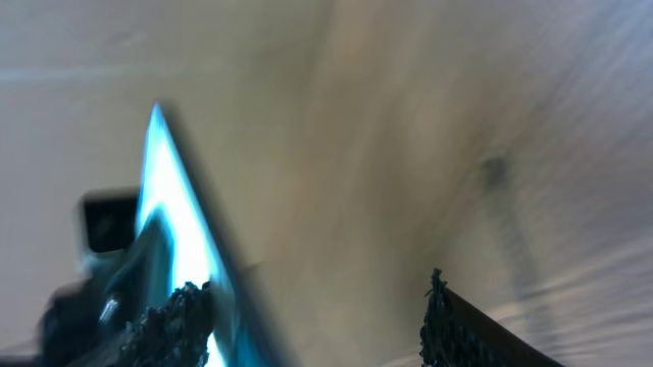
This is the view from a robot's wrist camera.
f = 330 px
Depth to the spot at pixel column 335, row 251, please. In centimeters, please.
55.2 centimeters, roughly.
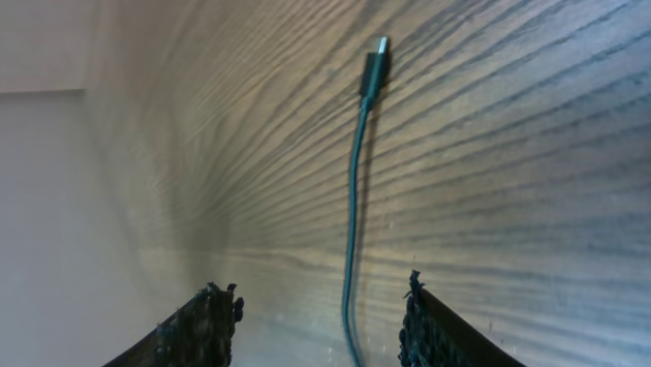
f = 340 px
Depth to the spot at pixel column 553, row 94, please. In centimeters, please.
11.1 centimeters, roughly.
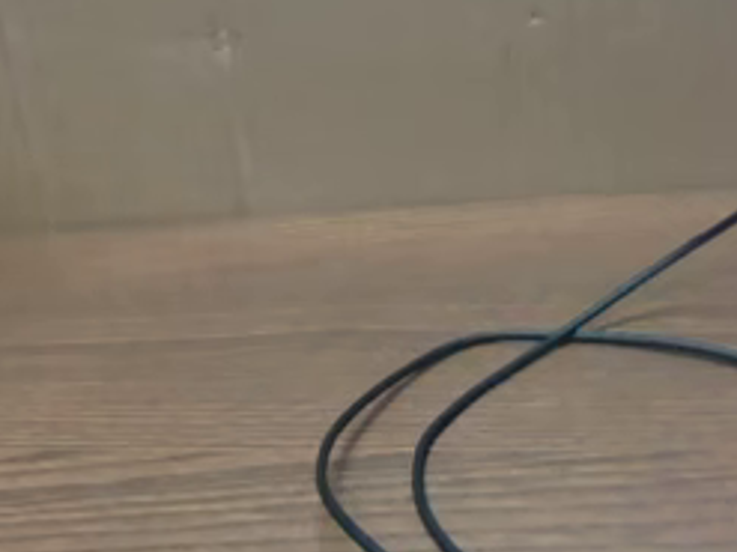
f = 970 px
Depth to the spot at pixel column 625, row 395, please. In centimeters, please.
43.6 centimeters, roughly.
